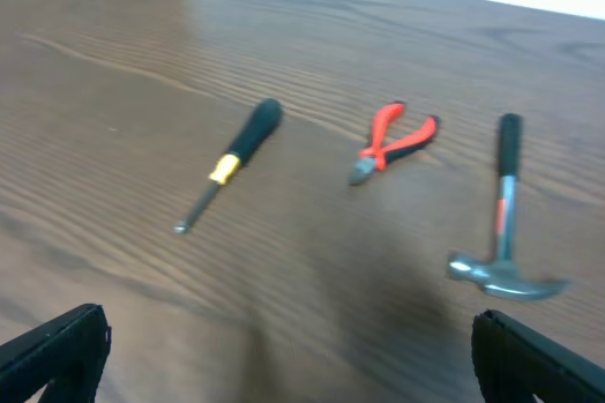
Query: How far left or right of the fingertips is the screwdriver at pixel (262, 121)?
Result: left 2.5 cm
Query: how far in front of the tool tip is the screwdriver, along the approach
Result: roughly 24.0 cm
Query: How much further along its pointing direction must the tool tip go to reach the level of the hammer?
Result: roughly 11.1 cm
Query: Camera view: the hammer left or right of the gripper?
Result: right
